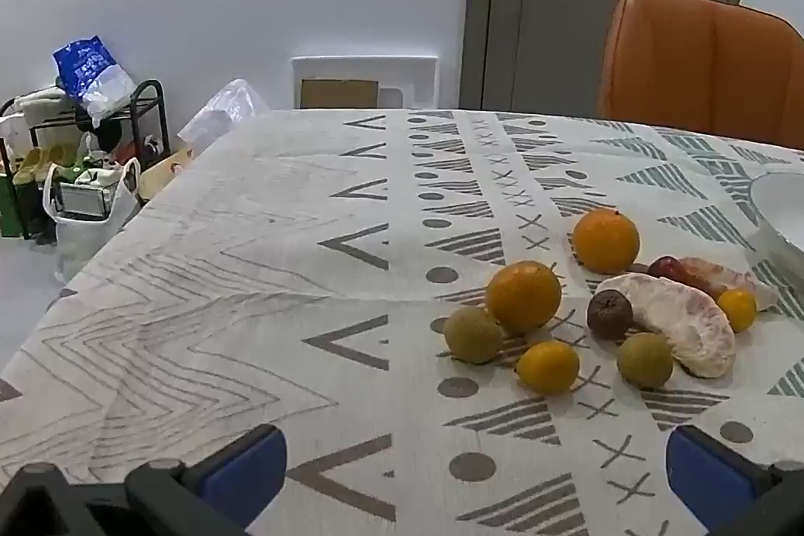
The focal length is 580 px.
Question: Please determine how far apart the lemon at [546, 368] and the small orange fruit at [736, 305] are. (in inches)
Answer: 5.1in

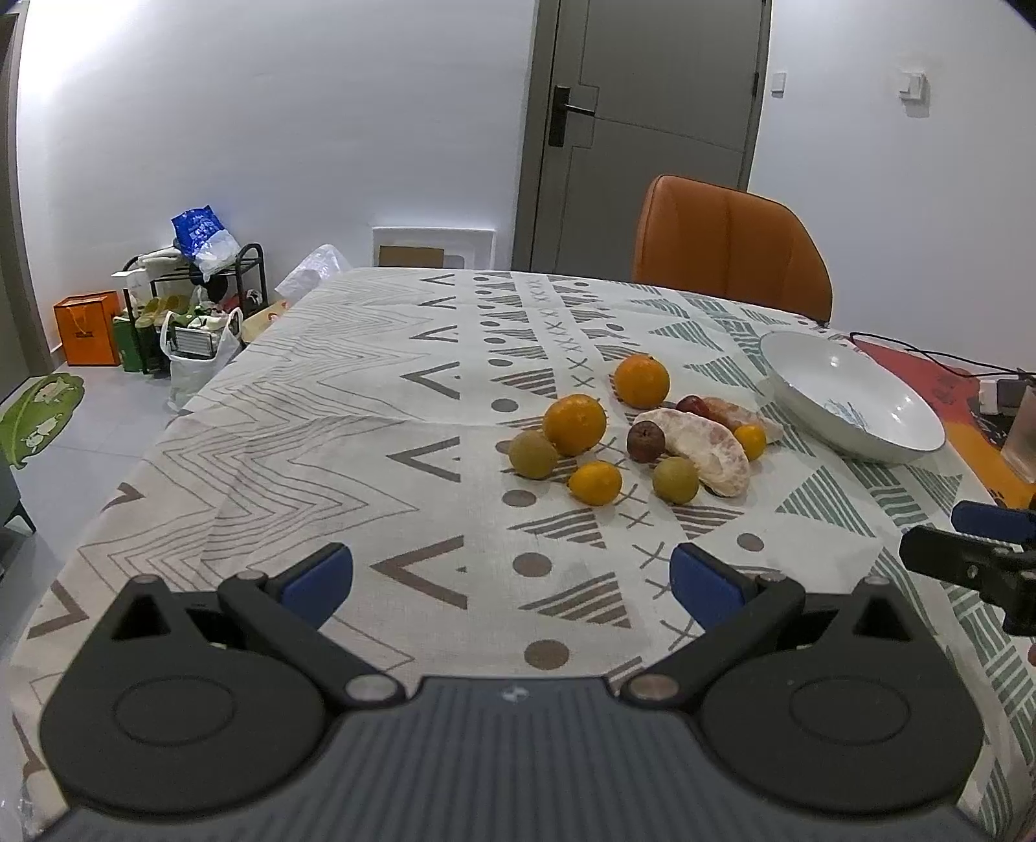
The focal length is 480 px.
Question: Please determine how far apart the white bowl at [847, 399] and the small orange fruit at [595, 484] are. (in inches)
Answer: 13.2in

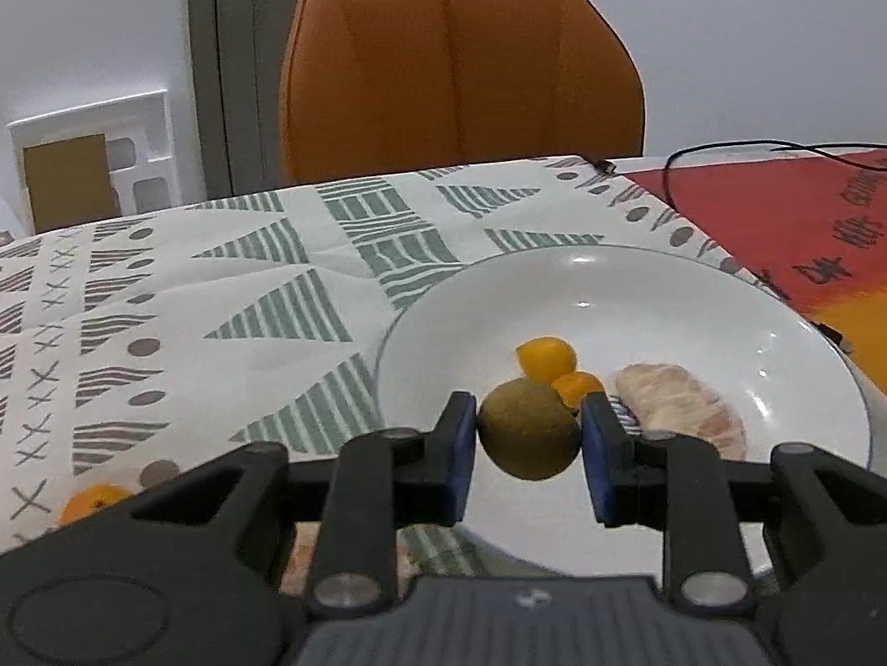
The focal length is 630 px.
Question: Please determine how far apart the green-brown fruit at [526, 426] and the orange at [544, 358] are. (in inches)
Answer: 5.4in

